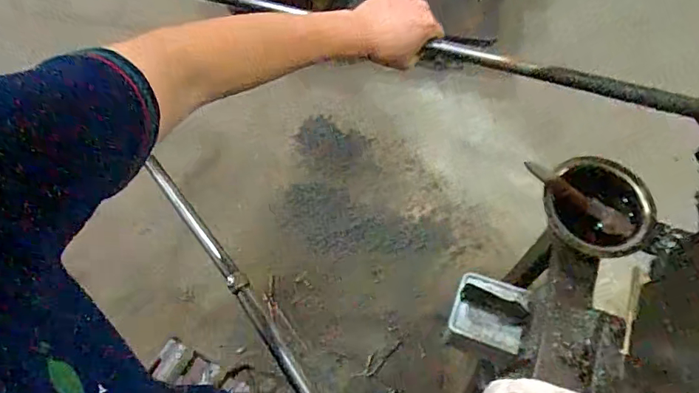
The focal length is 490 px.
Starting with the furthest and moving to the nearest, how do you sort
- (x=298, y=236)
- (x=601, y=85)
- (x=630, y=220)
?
(x=298, y=236), (x=630, y=220), (x=601, y=85)

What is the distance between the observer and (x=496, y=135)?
1472 millimetres

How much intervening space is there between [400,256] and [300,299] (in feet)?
1.09

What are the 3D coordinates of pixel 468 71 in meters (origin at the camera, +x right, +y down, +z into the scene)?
(0.350, -0.369, 1.447)

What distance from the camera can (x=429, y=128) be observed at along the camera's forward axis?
61.55 inches

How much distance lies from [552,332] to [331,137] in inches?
42.22

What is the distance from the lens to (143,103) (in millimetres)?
326

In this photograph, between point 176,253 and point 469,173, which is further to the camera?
point 469,173

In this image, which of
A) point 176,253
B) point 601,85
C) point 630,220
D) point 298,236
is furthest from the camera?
point 298,236

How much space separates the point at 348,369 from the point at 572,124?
910mm

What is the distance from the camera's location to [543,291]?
0.64 meters

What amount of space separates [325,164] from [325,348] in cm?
57.7

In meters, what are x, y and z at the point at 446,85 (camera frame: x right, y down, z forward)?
(0.292, -0.334, 1.476)

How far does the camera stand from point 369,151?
1.59 m

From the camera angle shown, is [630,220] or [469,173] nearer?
[630,220]

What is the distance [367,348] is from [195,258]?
0.52 m

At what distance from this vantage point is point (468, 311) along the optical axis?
0.66 m

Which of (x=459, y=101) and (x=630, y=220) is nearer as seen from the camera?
(x=630, y=220)

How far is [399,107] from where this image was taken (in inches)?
60.38

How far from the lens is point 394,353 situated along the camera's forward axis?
1.30 m

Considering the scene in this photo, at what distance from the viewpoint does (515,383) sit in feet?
1.97

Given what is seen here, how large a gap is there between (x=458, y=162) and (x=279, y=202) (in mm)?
568

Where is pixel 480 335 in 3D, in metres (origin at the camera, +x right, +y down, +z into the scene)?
(0.175, 0.186, 0.654)
